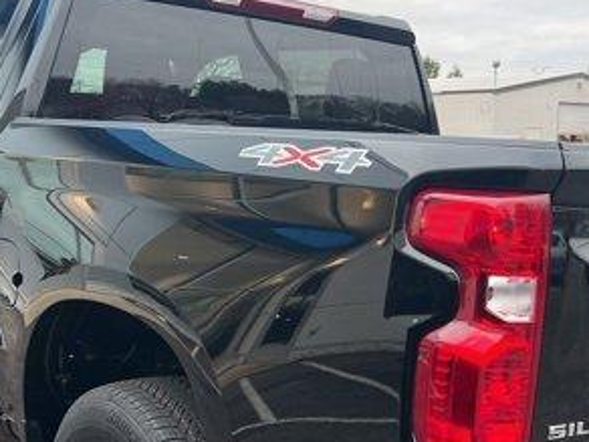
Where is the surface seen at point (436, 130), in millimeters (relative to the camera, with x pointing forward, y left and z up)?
(4087, -599, 379)

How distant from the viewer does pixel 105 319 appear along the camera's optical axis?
2.65m

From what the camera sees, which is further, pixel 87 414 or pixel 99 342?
pixel 99 342

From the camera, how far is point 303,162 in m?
1.86

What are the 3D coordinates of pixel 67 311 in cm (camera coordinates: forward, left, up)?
(261, 60, -24)

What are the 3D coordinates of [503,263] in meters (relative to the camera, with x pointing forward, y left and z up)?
(1.58, -0.34, -0.07)

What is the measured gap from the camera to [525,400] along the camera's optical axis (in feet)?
5.26

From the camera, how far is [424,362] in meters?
1.62

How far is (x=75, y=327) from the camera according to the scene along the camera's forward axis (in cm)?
271

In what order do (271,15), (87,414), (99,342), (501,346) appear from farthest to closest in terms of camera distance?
(271,15) → (99,342) → (87,414) → (501,346)

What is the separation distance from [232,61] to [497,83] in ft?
120

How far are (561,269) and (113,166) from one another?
3.71 ft

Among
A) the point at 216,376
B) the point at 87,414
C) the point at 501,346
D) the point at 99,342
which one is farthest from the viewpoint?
the point at 99,342

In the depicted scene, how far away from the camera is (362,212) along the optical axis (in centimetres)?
171

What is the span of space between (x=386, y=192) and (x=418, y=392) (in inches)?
13.7

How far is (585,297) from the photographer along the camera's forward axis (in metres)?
1.64

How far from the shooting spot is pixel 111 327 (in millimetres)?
2681

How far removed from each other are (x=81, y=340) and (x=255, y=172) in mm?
1072

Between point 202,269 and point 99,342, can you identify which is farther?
point 99,342

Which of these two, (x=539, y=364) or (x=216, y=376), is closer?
(x=539, y=364)

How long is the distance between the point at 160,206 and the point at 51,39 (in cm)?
104

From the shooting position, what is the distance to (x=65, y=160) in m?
2.48

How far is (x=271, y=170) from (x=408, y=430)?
1.91 feet
